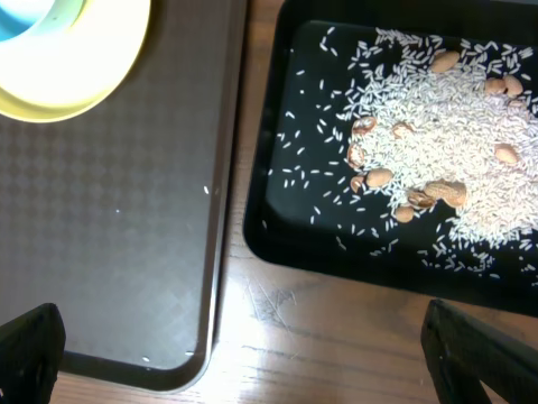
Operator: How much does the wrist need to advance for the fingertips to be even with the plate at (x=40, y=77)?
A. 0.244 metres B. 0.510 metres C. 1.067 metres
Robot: A
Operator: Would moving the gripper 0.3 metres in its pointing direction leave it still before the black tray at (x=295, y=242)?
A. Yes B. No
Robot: B
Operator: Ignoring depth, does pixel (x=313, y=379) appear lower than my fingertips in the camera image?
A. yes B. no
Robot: A
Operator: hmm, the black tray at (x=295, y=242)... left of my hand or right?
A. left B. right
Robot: B
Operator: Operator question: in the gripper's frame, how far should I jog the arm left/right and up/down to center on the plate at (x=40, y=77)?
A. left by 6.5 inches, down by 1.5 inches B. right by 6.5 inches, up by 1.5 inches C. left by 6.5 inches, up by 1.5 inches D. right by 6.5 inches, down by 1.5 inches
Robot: C
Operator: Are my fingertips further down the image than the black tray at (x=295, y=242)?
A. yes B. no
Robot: A
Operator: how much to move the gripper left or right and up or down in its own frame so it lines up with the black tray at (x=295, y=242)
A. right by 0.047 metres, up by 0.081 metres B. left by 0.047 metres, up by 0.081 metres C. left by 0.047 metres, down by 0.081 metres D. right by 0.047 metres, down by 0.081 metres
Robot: D
